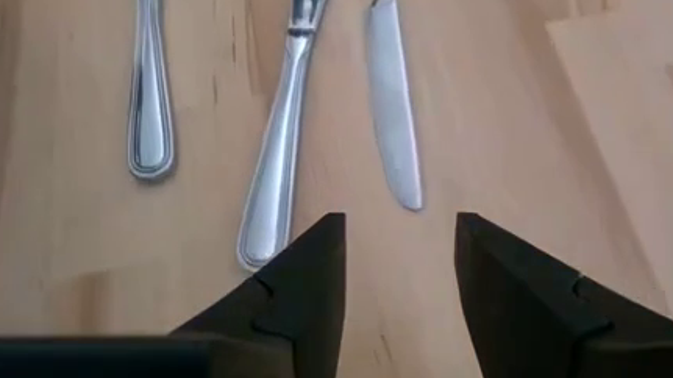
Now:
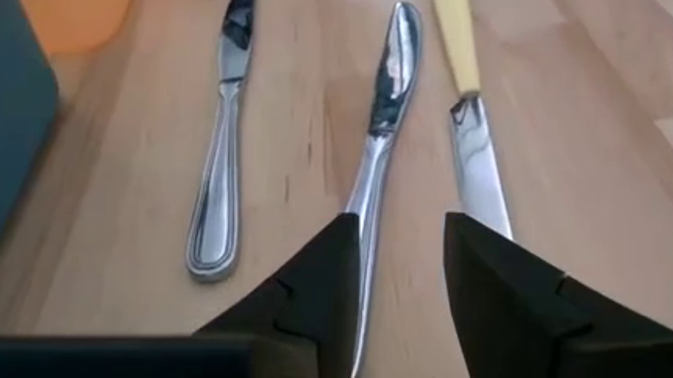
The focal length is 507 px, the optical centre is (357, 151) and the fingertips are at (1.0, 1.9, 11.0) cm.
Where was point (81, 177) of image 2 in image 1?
[7, 78]
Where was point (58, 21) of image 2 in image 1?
out of view
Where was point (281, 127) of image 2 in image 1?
[204, 24]
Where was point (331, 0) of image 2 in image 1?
out of view
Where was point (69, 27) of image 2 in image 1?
out of view
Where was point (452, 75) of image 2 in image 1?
out of view
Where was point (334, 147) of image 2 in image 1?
[257, 45]
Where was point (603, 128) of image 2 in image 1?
[501, 30]
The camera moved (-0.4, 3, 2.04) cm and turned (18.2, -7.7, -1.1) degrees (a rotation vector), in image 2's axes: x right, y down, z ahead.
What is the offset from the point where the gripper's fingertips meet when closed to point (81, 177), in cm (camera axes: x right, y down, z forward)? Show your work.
Same point in image 1: (7, 78)
Lens distortion: small
Without the rotation = (7, 78) rotated by (-18.2, 7.7, 1.1) degrees = (99, 234)
Parallax in y = 234 − 177 = 57 px
Pixels from centre = 234 − 151 = 83 px
Depth = (focal length × move down − pixels from centre × move ahead) ÷ parallax = (507 × 3 − 83 × 2.04) ÷ 57 = (1521 − 169.32) ÷ 57 = 1351.68 ÷ 57 = 23.7 cm
Right of the camera = (x − centre x) × depth ÷ focal length = (81 − 357) × 23.7 ÷ 507 = -12.9 cm
Down from the camera = (y − centre y) × depth ÷ focal length = (177 − 151) × 23.7 ÷ 507 = 1.2 cm
Offset = (right, down, depth) − fingertips = (-12.9, 1.2, 23.7) − (1.0, 1.9, 11.0) = (-13.9, -0.7, 12.7) cm
Between the fingers? no
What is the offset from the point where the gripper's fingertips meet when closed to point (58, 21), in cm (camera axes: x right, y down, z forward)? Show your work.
Same point in image 1: out of view, so can't triangulate
Estimated depth ≈ 28.1 cm
Right of the camera ≈ -16.7 cm
Down from the camera ≈ -7.3 cm
Offset = (right, down, depth) − fingertips = (-16.7, -7.3, 28.1) − (1.0, 1.9, 11.0) = (-17.7, -9.2, 17.1) cm
Between the fingers? no
